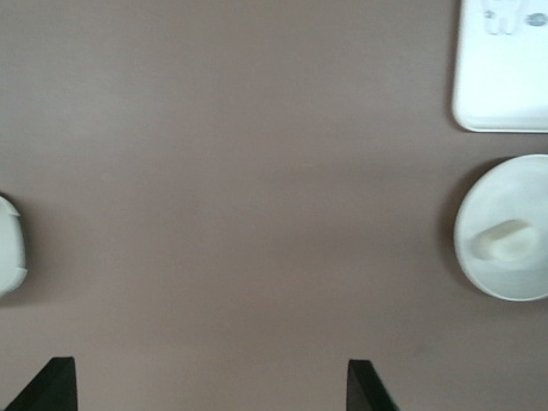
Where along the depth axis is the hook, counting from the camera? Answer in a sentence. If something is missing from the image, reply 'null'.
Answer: null
How far into the scene is the spot at pixel (269,353), counting from the camera? Answer in a sentence.
Answer: The range from the camera to the spot at pixel (269,353) is 64.4 centimeters.
I'm checking: the bun further than 31 centimeters from the camera? If something is missing from the image, reply 'null'.
Answer: yes
How far away from the viewer does the spot at pixel (479,144) sit? Answer in a sentence.
Answer: Judging by eye, the spot at pixel (479,144) is 63.0 centimeters from the camera.
